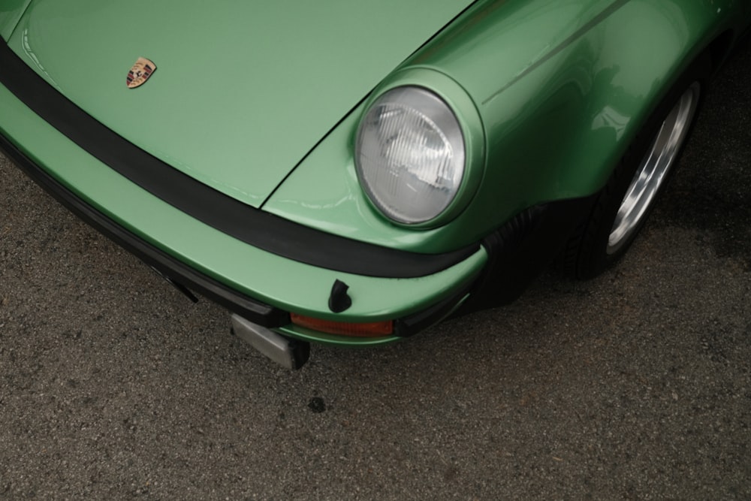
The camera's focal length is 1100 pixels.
Operator: Range to the silver wheel rim seen at (653,169) (m)? Just the number.
Robot: 2.09
Operator: how far behind the amber turn signal lens seen at (345,327), depth-wise, is the black tire seen at (637,178) (m)? Just the number.
Robot: 0.44
Operator: What's the straight distance from the black tire seen at (637,178) over to the silver wheel rim seen at (653,169) (m)? Just the number.
Robot: 0.08
Operator: Please determine whether the headlight lens seen at (411,154) is closer to the camera than the point at (422,349).
Robot: yes
Operator: Report the depth value at the point at (281,143). Answer in m. Just the number.
Robot: 1.61
